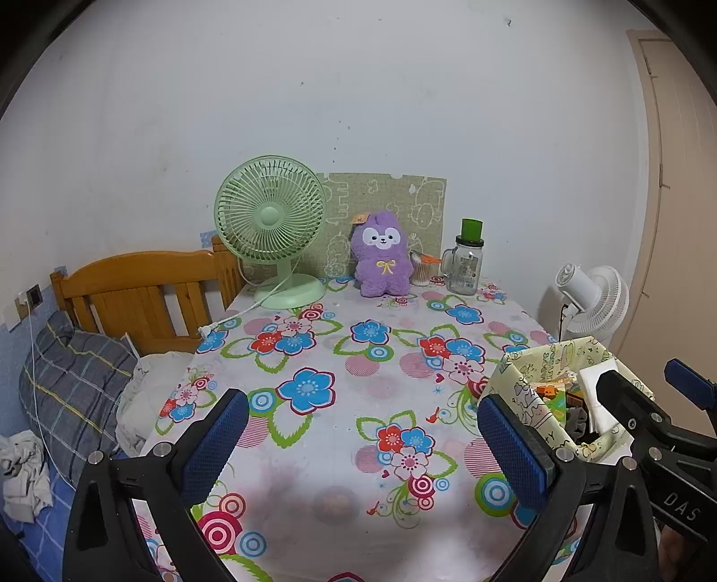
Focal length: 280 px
[request] A robot computes the horizontal offset from the purple plush toy to the green fan in image pixels, with x increasing rightward. Is that offset negative or positive?
[reply] negative
[request] Someone told to hand over the left one of the purple plush toy and the green fan, as seen in this photo, gives the purple plush toy. Was that wrong?
[reply] yes
